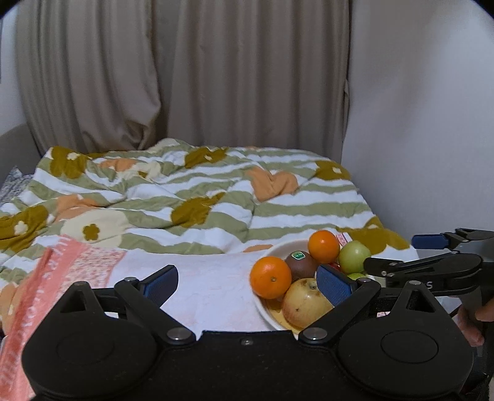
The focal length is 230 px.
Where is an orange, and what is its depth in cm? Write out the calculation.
Location: (270, 277)
Endpoints: (270, 256), (270, 299)
Apparent size = 299 - 256 = 43 px
Physical size ~ 5.9 cm
Distance from the camera = focal length * physical size / apparent size = 230 * 5.9 / 43 = 31.6 cm
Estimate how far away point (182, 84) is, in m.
1.121
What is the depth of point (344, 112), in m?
1.178
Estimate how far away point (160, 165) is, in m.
1.048
